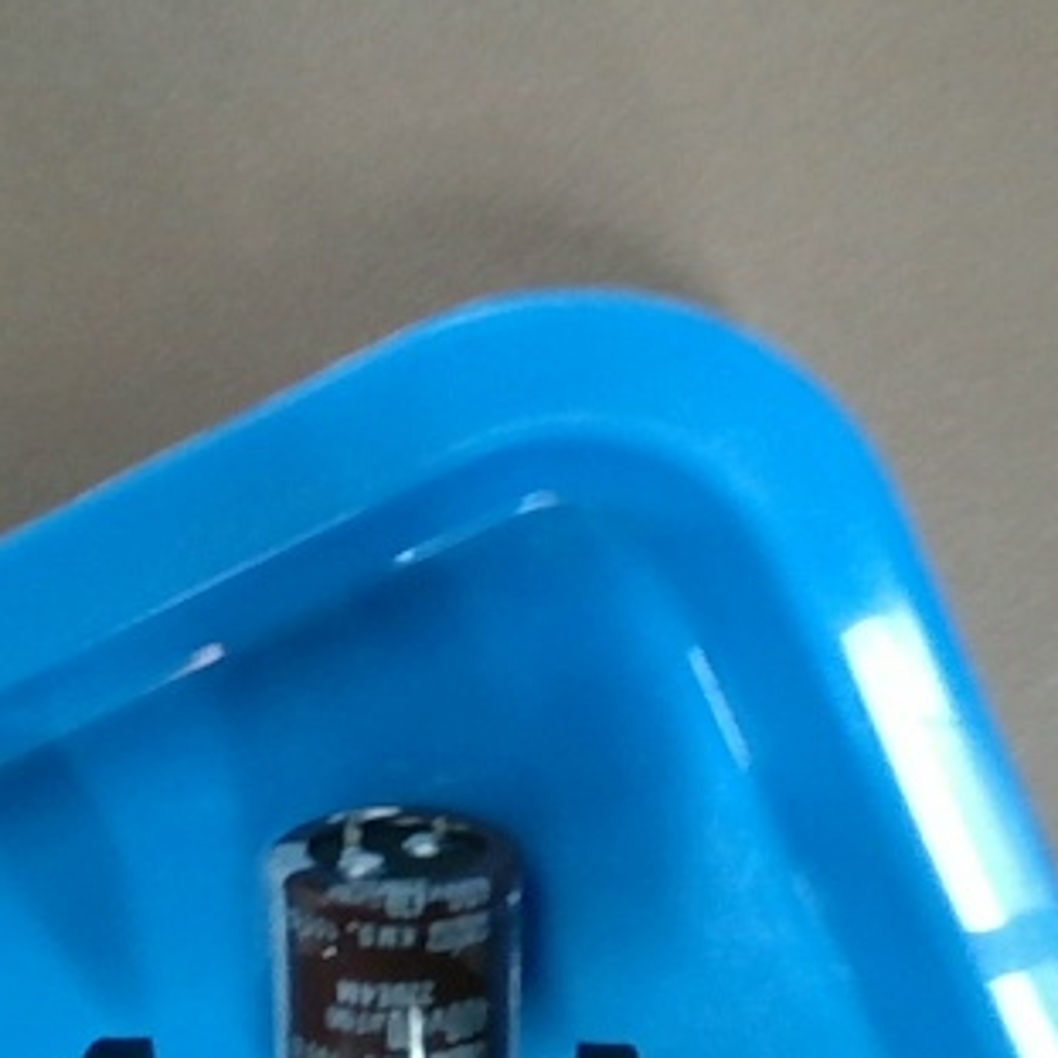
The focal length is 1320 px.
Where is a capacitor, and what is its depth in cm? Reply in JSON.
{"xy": [399, 899], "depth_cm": 14.3}
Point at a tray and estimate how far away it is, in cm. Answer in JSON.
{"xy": [556, 573], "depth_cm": 16.4}
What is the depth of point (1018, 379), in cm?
15.8
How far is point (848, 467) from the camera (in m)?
0.132
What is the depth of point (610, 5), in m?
0.152
